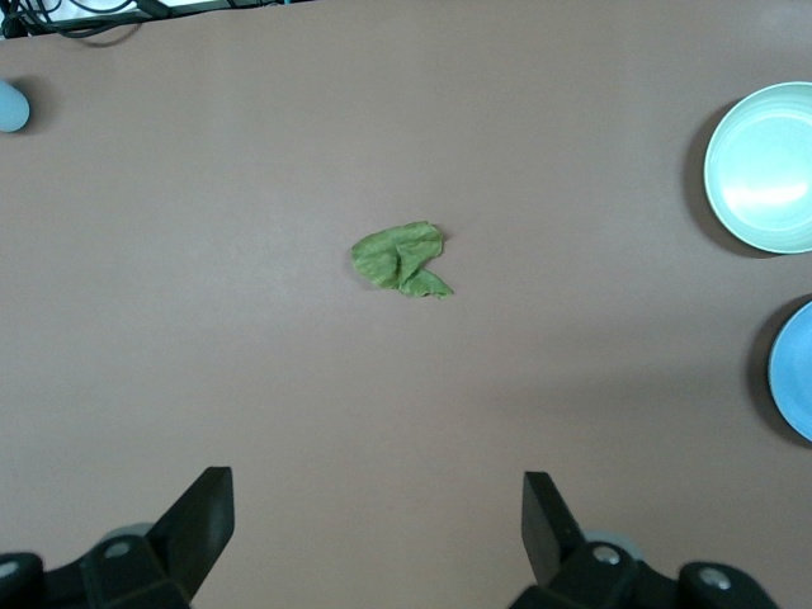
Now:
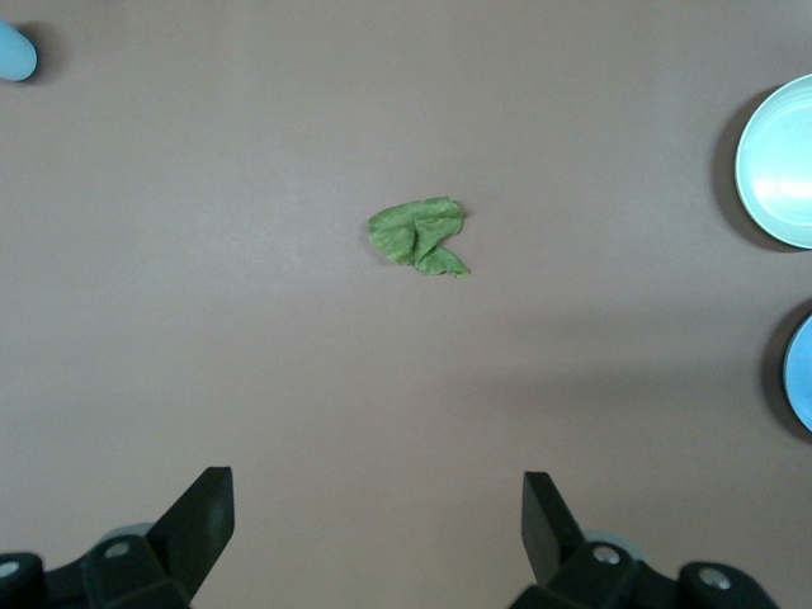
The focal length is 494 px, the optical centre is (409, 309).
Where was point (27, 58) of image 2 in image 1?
[20, 111]
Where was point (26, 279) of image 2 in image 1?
[22, 321]
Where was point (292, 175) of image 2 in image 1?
[276, 208]
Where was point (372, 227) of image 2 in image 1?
[355, 254]
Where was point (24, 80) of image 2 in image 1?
[18, 131]
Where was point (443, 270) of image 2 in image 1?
[427, 292]
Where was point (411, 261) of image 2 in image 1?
[395, 285]
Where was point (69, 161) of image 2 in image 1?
[61, 205]
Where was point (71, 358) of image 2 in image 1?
[68, 396]
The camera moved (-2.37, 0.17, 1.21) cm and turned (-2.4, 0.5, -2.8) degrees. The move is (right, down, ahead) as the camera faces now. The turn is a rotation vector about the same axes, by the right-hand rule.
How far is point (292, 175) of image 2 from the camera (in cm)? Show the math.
In image 1: (276, 208)
Lens distortion: small
With the camera's turn undone = (276, 208) rotated by (2.4, -0.5, 2.8) degrees = (276, 179)
Shift in x = 276 - 292 = -16 px
Pixels from centre = 276 - 409 = -133 px
Depth = (focal length * move right - pixels from centre * move ahead) / shift = (494 * (-2.37) - (-133) * 1.21) / (-16) = (-1170.78 - (-160.93)) / (-16) = -1009.85 / (-16) = 63.1 cm
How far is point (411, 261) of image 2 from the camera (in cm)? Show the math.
In image 1: (395, 285)
Lens distortion: small
With the camera's turn undone = (395, 285) rotated by (2.4, -0.5, 2.8) degrees = (392, 263)
Shift in x = 392 - 411 = -19 px
Pixels from centre = 392 - 409 = -17 px
Depth = (focal length * move right - pixels from centre * move ahead) / shift = (494 * (-2.37) - (-17) * 1.21) / (-19) = (-1170.78 - (-20.57)) / (-19) = -1150.21 / (-19) = 60.5 cm
